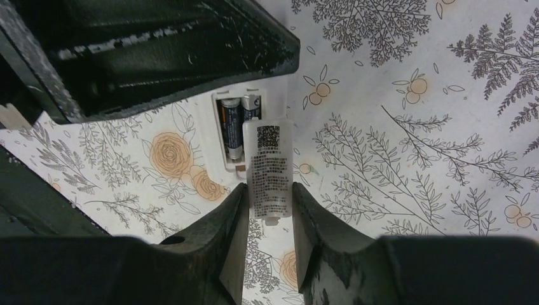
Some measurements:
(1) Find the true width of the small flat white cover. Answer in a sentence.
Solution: From the image, the width of the small flat white cover is estimated at 24 millimeters.
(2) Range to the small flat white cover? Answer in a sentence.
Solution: The camera sees the small flat white cover at a depth of 141 millimeters.
